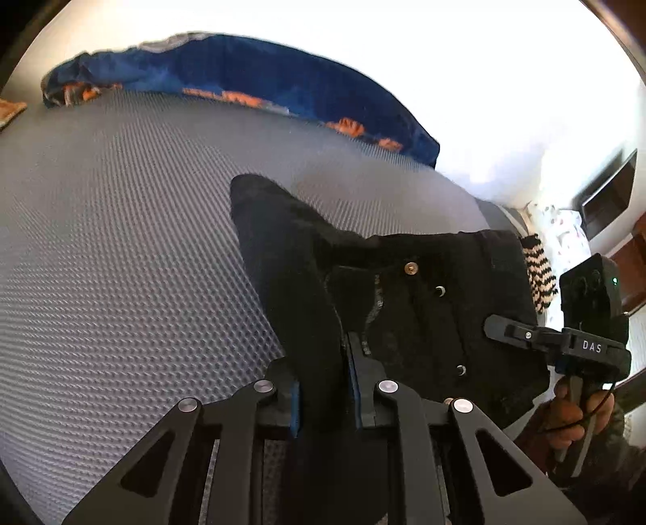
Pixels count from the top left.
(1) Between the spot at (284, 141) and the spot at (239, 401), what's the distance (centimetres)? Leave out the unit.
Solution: 32.7
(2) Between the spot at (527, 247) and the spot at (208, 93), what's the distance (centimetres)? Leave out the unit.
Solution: 88.4
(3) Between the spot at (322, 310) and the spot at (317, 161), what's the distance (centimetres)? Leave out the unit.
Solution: 26.3
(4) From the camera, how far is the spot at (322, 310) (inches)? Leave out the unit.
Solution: 4.4
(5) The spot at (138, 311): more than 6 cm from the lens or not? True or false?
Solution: True.
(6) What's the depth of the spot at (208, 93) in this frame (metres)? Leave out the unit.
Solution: 0.267
